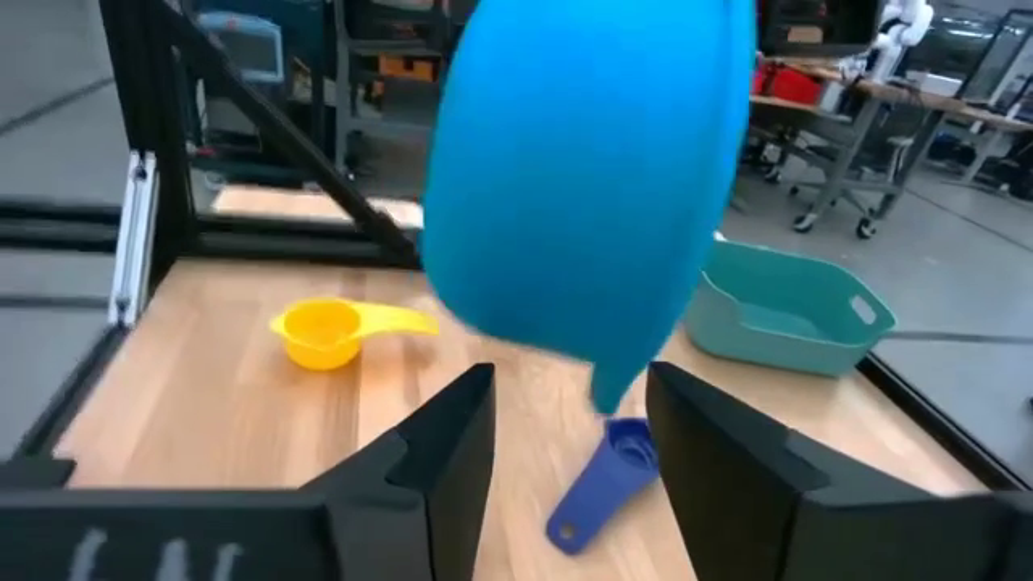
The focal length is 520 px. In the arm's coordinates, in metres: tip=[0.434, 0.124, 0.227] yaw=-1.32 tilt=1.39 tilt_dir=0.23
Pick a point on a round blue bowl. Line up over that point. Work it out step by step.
Round blue bowl: pixel (589, 178)
Spot straight below the gripper: (569, 380)
Gap right in the image ≈ -0.004 m
Gap up in the image ≈ -0.001 m
Image right, in the arm's axes = (cos(yaw), sin(yaw)) = (cos(-1.32), sin(-1.32)) = (0.248, -0.969)
Image up, in the arm's axes = (-sin(yaw), cos(yaw)) = (0.969, 0.248)
Move = gap right * image right + gap up * image up = -0.004 * (0.248, -0.969) + (-0.001) * (0.969, 0.248) = (-0.002, 0.004) m
Target = tip + move = (0.434, 0.124) + (-0.002, 0.004) = (0.432, 0.128) m
Distance to move = sqrt((-0.002)^2 + 0.004^2) = 0.004 m
Lined up before moving (within 0.02 m)? 0.004 < 0.02, so yes
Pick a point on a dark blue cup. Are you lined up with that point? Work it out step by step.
Dark blue cup: pixel (602, 481)
Spot straight below the gripper: (569, 380)
Gap right in the image ≈ 0.074 m
Gap up in the image ≈ 0.153 m (measured parallel to the ground, though from here the point appears below the landing spot)
Image right, in the arm's axes = (cos(yaw), sin(yaw)) = (cos(-1.32), sin(-1.32)) = (0.248, -0.969)
Image up, in the arm's axes = (-sin(yaw), cos(yaw)) = (0.969, 0.248)
Move = gap right * image right + gap up * image up = 0.074 * (0.248, -0.969) + 0.153 * (0.969, 0.248) = (0.167, -0.034) m
Target = tip + move = (0.434, 0.124) + (0.167, -0.034) = (0.601, 0.090) m
Distance to move = sqrt(0.167^2 + (-0.034)^2) = 0.170 m
Lined up (within 0.02 m)? 0.170 >= 0.02, so no
